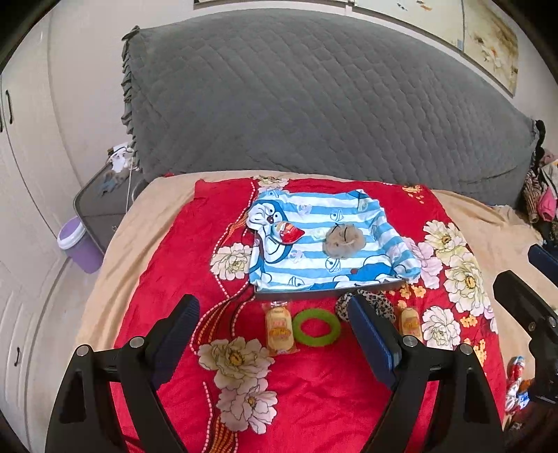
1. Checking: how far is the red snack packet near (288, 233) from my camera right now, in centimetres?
45.2
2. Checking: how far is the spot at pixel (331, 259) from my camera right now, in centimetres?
44.7
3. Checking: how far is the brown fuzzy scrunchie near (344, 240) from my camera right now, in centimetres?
44.2
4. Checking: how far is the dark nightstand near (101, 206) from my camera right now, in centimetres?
70.3
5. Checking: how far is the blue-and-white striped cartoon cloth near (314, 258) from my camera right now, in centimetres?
45.0
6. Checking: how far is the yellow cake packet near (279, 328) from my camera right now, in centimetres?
33.1
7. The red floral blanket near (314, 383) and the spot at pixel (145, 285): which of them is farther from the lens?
spot at pixel (145, 285)
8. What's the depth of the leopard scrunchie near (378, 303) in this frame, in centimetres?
33.8
